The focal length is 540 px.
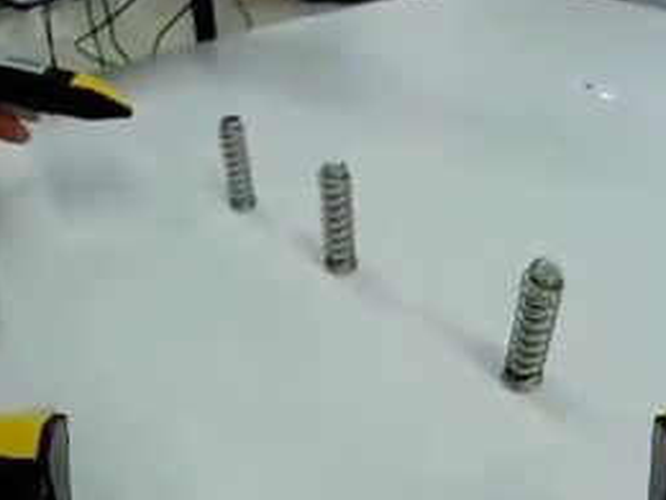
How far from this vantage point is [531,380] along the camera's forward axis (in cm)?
20.4

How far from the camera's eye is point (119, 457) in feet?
0.614

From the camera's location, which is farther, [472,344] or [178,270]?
[178,270]

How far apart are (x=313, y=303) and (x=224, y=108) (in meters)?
0.292

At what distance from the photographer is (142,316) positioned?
255mm

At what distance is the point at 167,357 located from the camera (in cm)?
23.2

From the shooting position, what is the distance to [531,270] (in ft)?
0.592

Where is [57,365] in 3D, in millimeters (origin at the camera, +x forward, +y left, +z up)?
(228, 128, -57)

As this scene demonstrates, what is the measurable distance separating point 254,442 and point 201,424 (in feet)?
0.078

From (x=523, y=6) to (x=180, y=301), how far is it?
2.817 ft

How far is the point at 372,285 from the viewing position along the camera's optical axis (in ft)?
0.872

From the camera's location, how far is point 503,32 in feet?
2.279

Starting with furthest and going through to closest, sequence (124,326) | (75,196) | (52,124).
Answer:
(52,124) → (75,196) → (124,326)

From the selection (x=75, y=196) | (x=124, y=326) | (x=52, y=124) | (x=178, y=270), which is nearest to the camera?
(x=124, y=326)

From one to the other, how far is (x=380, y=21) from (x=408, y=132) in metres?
0.442

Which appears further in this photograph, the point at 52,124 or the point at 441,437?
the point at 52,124

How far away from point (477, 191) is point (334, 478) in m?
0.214

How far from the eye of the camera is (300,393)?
0.213m

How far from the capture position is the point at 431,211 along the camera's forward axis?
0.317 metres

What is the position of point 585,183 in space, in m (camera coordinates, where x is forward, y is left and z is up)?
(0.333, -0.168, 0.041)

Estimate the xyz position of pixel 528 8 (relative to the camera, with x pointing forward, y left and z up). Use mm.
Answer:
(840, -345, 415)

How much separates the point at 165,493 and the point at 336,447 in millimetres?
64
